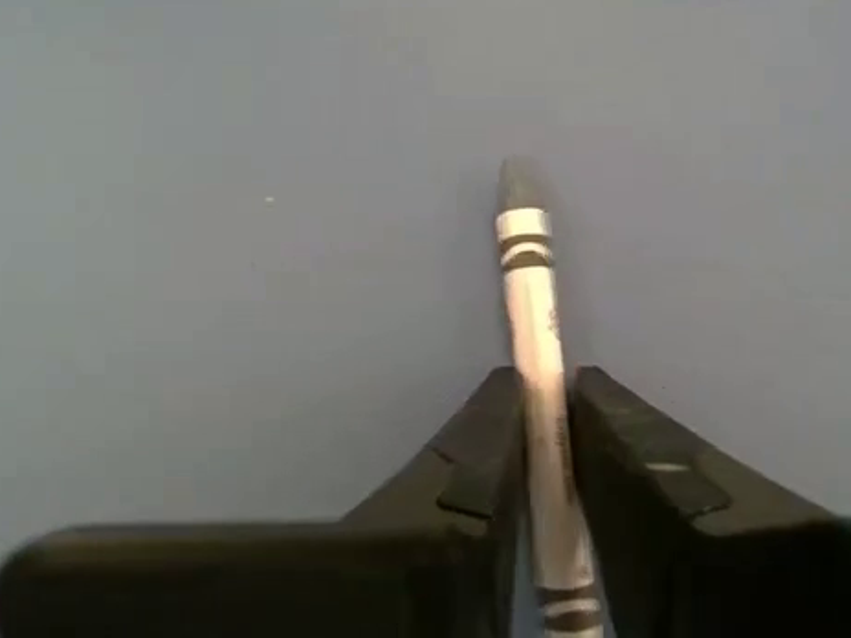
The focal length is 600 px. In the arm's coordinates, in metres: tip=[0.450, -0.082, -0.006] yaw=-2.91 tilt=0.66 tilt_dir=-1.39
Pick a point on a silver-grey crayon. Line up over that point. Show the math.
Silver-grey crayon: pixel (527, 290)
Where the gripper would land: (543, 406)
Gap right in the image ≈ -0.003 m
Gap up in the image ≈ 0.017 m
Image right, in the arm's axes = (cos(yaw), sin(yaw)) = (cos(-2.91), sin(-2.91)) = (-0.973, -0.230)
Image up, in the arm's axes = (-sin(yaw), cos(yaw)) = (0.230, -0.973)
Move = gap right × image right + gap up × image up = -0.003 × (-0.973, -0.230) + 0.017 × (0.230, -0.973) = (0.007, -0.016) m
New position = tip + move = (0.450, -0.082) + (0.007, -0.016) = (0.457, -0.098) m
Distance to move = √(0.007² + (-0.016)²) = 0.017 m
Already lined up (within 0.02 m)? 0.017 < 0.02, so yes
